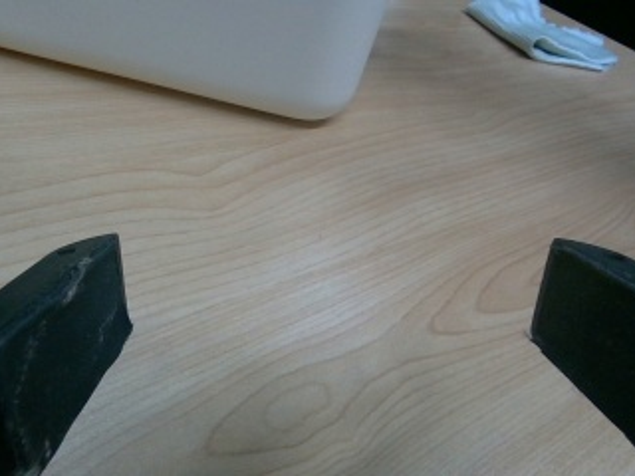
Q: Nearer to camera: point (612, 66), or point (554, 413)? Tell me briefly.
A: The closer one is point (554, 413).
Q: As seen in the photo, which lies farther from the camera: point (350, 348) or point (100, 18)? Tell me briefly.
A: Point (100, 18) is the more distant one.
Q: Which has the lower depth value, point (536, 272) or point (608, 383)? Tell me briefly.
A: The closer one is point (608, 383).
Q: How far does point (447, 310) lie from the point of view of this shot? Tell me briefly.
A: 18.8 centimetres or so.
